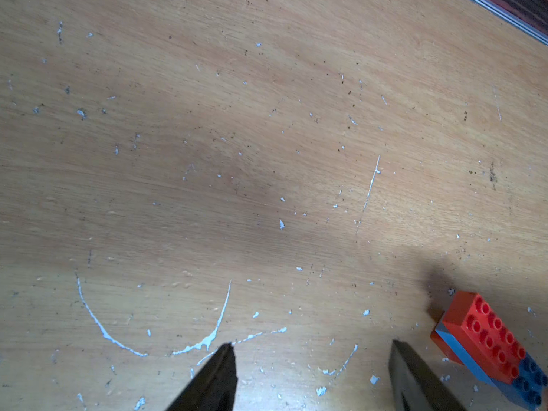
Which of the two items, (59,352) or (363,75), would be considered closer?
(59,352)

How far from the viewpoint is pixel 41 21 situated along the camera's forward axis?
215 millimetres

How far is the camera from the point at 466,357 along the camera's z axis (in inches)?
7.78

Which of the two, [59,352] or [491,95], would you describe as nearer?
[59,352]

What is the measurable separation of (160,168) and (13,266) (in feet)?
0.34

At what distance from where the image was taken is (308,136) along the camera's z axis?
0.24 m

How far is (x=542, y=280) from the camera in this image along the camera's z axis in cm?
26.5

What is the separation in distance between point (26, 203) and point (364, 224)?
0.835ft

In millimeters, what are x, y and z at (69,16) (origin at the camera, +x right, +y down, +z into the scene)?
(-154, -135, 220)

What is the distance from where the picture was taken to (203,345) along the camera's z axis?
7.52 inches

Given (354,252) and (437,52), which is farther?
(437,52)

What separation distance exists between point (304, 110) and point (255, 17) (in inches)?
3.88

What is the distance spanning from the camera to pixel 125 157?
0.21 meters

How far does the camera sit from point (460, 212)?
258mm

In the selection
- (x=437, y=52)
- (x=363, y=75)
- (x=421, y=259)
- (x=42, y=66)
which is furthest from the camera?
(x=437, y=52)

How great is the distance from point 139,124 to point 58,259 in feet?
0.34

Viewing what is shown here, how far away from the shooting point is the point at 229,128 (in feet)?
0.74

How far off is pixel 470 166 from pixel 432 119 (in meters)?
0.07

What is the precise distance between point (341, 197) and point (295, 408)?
0.559 ft

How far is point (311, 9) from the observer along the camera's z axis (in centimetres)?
27.1

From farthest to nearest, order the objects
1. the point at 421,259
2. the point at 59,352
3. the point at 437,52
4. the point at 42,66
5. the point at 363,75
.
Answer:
1. the point at 437,52
2. the point at 363,75
3. the point at 421,259
4. the point at 42,66
5. the point at 59,352

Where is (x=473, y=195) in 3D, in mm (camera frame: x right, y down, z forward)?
(237, -12, 267)

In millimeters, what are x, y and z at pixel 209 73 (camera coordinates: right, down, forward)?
(-55, -108, 233)
